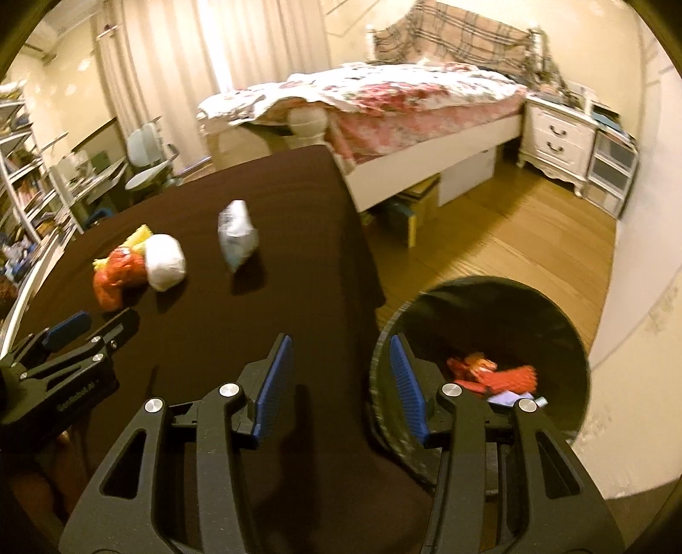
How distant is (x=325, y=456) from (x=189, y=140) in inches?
116.63

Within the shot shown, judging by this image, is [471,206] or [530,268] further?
[471,206]

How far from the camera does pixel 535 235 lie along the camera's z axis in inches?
38.65

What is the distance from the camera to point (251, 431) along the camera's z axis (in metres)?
0.061

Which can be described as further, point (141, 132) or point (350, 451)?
point (141, 132)

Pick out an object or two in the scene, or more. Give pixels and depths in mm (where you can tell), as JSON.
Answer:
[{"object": "wooden floor", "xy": [512, 239], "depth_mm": 991}, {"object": "black bin", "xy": [490, 298], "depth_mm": 308}, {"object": "white nightstand", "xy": [554, 137]}, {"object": "bed", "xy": [384, 98], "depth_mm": 615}]

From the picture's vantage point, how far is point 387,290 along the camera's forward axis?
35.87 inches

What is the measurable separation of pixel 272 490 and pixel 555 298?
1.062 metres

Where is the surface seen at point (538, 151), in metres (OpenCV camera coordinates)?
(1.299, -0.825, 1.233)

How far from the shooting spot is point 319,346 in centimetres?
14.5

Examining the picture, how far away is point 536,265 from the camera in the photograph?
2.852 ft

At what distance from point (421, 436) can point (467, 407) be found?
0.017m

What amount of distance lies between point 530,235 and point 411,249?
60.7cm

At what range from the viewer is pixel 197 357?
152 mm

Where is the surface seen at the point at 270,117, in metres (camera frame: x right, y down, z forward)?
(-0.193, -0.422, 0.594)

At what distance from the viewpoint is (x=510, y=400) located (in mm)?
247

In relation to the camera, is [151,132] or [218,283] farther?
[151,132]

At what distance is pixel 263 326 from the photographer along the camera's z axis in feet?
0.530
